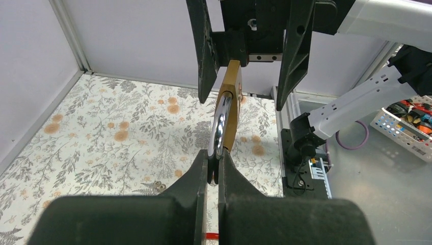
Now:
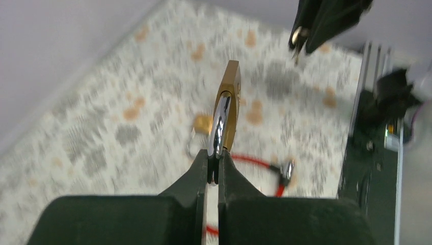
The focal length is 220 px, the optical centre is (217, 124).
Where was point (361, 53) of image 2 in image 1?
[272, 98]
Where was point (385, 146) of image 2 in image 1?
[313, 176]
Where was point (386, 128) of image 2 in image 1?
[309, 162]
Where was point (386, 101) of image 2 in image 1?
[300, 144]
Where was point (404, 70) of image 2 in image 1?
[307, 114]
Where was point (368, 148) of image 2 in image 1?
[299, 184]
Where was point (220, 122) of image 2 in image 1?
moved
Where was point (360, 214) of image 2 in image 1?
on the gripper
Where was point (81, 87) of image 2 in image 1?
out of view
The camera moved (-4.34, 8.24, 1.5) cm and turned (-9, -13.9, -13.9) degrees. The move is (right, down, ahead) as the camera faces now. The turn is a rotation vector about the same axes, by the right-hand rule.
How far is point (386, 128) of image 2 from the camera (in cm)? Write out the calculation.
Same point in image 1: (309, 162)
Lens distortion: small
Corrected for the turn = (309, 162) rotated by (9, 13.9, 13.9) degrees = (367, 160)
Parallax in y = 160 - 128 = 32 px
Pixels from centre = 160 - 124 = 36 px
Depth = (focal length * move down - pixels from centre * move ahead) / parallax = (220 * 8.24 - 36 * 1.5) / 32 = (1812.8 - 54) / 32 = 1758.8 / 32 = 55.0 cm
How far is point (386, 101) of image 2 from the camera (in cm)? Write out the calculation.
Same point in image 1: (300, 144)
Lens distortion: small
Corrected for the turn = (300, 144) rotated by (9, 13.9, 13.9) degrees = (363, 139)
Parallax in y = 139 - 101 = 38 px
Pixels from centre = 139 - 124 = 15 px
Depth = (focal length * move down - pixels from centre * move ahead) / parallax = (220 * 8.24 - 15 * 1.5) / 38 = (1812.8 - 22.5) / 38 = 1790.3 / 38 = 47.1 cm
